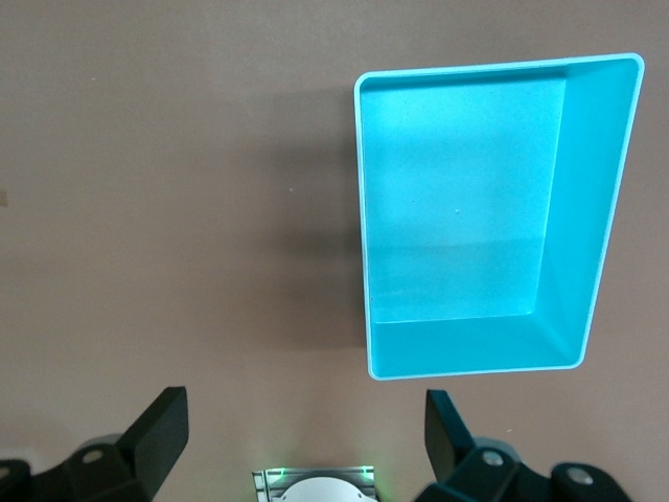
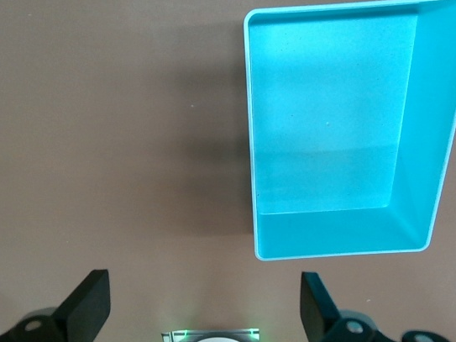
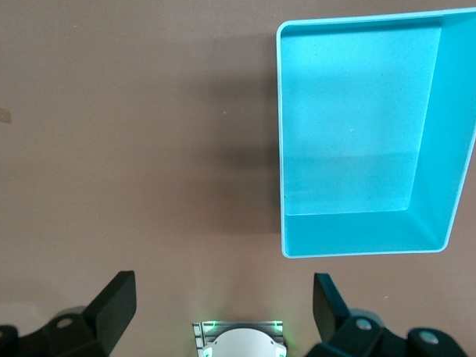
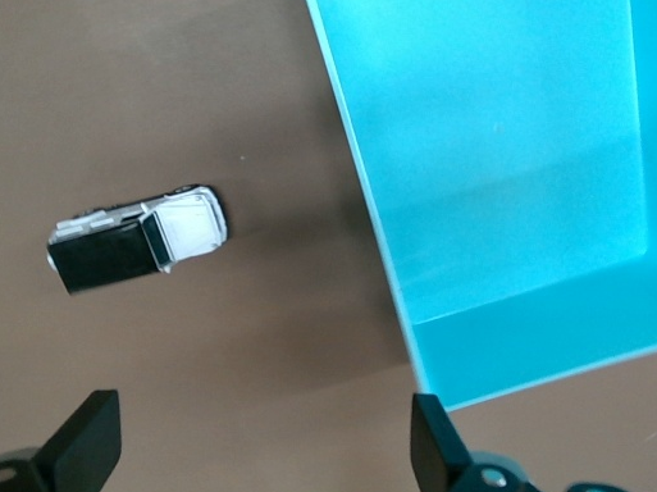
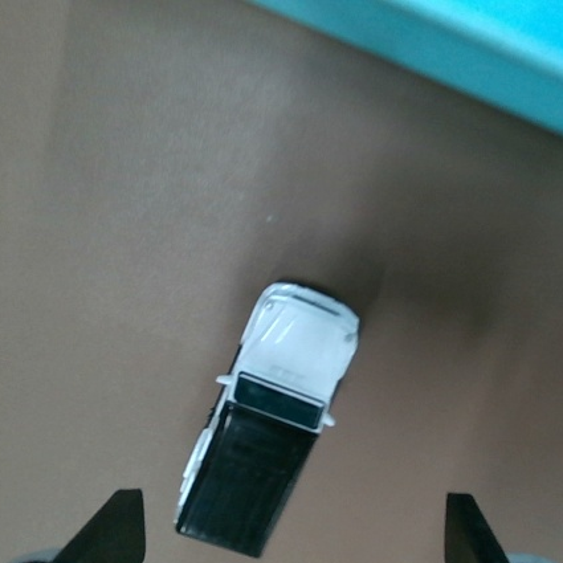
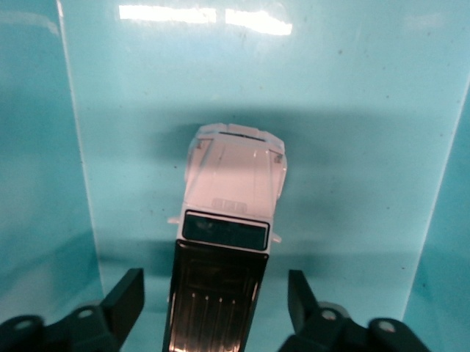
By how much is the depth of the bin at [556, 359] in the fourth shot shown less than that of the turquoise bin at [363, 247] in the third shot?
9.7 cm
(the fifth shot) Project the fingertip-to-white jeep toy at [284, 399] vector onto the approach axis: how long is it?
Around 6.0 cm
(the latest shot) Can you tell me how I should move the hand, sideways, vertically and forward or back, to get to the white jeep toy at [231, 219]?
Right: 0.8 cm, up: 4.4 cm and back: 3.0 cm
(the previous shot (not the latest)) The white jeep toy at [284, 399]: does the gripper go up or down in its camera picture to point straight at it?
Up
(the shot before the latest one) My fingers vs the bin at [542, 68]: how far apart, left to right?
Right: 6.7 cm
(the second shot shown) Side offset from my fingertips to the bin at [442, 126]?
Right: 26.9 cm
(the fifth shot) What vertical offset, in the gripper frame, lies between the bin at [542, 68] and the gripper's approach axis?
Up: 13.0 cm
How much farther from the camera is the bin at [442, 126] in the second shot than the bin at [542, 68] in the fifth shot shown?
25.0 cm
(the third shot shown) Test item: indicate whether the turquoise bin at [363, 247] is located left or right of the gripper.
Right
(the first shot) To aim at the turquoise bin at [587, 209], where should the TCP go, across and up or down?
Right: 26.8 cm and up: 7.5 cm
